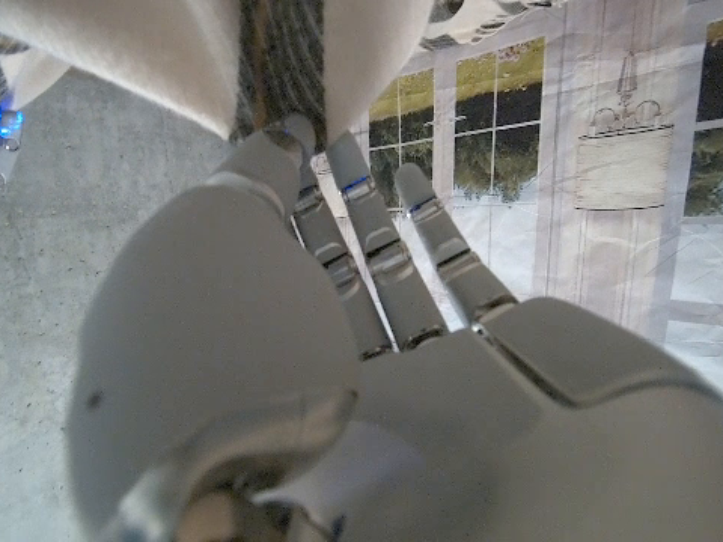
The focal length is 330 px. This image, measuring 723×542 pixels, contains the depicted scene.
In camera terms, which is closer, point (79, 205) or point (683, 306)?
point (683, 306)

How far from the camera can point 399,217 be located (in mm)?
780

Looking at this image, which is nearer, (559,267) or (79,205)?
(559,267)

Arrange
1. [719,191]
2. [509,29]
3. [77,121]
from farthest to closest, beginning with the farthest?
[77,121]
[509,29]
[719,191]

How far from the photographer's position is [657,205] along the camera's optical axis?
556 millimetres

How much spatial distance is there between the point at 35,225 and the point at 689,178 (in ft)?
3.842

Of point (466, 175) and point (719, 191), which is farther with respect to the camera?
point (466, 175)

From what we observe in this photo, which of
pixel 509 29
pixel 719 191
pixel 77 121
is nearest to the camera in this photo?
pixel 719 191

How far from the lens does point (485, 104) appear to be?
0.660 m

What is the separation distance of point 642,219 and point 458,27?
421 millimetres

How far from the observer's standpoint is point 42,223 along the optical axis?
66.4 centimetres

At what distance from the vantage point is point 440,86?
0.696m

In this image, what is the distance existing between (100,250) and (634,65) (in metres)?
1.092

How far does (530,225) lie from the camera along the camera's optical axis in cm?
64.8

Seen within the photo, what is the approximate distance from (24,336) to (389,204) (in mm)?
831

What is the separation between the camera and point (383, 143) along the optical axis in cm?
77.6

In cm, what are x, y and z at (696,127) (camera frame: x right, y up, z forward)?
(47.5, 18.8, 52.5)

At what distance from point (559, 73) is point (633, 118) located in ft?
0.427

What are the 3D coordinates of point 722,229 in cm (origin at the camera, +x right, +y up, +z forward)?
(51.2, 5.4, 52.6)

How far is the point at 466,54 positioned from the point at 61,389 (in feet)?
3.567

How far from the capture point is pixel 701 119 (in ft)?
1.714

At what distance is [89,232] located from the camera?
742 mm

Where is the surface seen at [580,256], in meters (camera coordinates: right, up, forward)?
(0.376, 0.022, 0.616)
